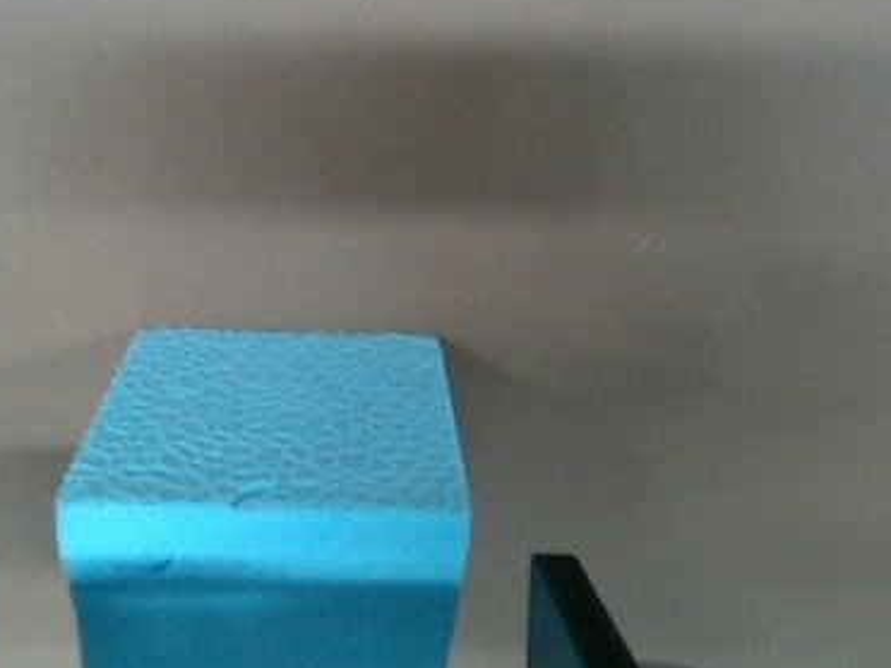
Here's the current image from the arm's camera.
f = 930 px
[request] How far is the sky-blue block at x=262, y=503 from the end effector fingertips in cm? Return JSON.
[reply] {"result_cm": 3.4}
